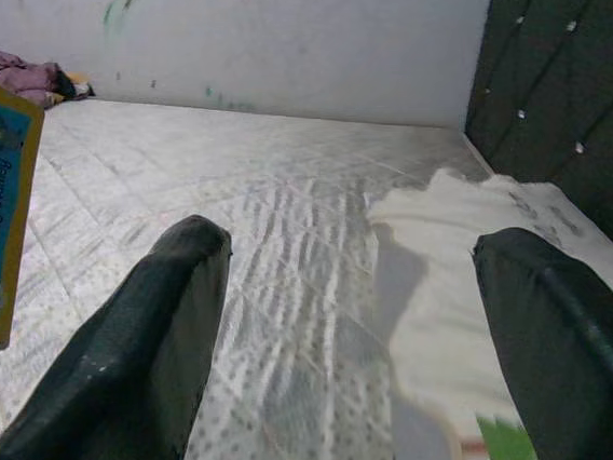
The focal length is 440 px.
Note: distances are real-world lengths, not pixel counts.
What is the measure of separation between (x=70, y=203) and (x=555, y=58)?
3.143 feet

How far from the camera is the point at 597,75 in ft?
2.173

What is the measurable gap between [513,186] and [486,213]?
0.119m

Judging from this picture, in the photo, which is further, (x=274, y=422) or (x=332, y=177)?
(x=332, y=177)

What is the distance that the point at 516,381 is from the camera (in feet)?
0.281

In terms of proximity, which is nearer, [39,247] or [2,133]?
[2,133]

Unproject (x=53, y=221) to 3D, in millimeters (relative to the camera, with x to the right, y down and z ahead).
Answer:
(-444, -15, 781)

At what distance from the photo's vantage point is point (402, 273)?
0.505 m

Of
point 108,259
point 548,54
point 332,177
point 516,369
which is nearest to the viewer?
point 516,369

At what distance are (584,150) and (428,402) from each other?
0.549 m

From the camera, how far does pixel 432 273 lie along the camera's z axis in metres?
0.462

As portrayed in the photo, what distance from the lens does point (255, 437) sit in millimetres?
436

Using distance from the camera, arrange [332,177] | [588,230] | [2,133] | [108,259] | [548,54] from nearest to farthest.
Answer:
1. [2,133]
2. [588,230]
3. [108,259]
4. [548,54]
5. [332,177]

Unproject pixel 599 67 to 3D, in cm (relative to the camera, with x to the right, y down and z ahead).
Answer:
(45.6, -25.3, 65.7)

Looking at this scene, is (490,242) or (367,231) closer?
(490,242)

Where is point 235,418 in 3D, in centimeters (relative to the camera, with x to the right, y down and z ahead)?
(-7.2, 19.3, 45.3)

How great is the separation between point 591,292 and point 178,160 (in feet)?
3.495

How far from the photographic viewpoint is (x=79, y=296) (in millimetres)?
606

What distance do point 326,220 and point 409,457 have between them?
526mm

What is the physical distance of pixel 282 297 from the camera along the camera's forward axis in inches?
24.69

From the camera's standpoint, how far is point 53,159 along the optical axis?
3.390ft

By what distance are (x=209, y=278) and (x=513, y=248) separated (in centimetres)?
6.1

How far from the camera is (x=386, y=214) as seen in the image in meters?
0.642
